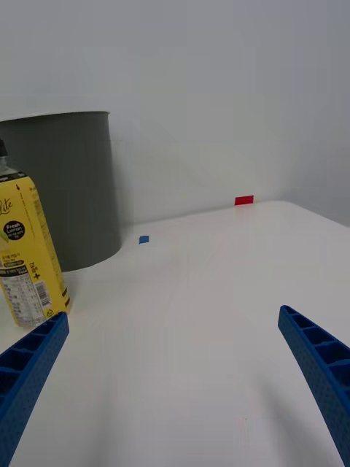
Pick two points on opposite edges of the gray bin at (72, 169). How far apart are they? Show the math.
True size: about 22.7 cm
Edges: (53, 115), (68, 270)
Size in pixels = sqrt((68 - 53)^2 + (270 - 115)^2) = 156 px
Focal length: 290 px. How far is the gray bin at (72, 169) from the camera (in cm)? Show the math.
Depth = focal length * true size / size in pixels = 290 * 22.7 / 156 = 42.2 cm
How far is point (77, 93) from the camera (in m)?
0.53
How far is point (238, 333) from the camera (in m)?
0.27
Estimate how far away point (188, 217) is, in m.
0.63
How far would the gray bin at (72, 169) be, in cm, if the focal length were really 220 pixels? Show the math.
Depth = focal length * true size / size in pixels = 220 * 22.7 / 156 = 32.0 cm
